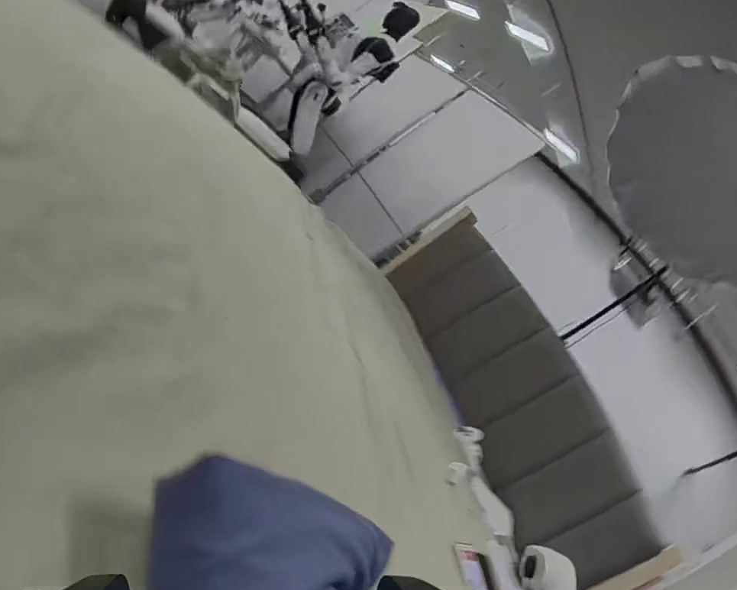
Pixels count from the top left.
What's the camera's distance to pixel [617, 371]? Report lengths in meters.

Approximately 6.508 meters.

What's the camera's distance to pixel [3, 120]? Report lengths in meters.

Approximately 0.214 meters.

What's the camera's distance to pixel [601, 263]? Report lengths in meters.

Approximately 7.290 meters.

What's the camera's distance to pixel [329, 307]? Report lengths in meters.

Approximately 0.608 meters.

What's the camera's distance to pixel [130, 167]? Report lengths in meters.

Approximately 0.336 meters.

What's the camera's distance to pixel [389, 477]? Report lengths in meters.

Approximately 0.429 meters.

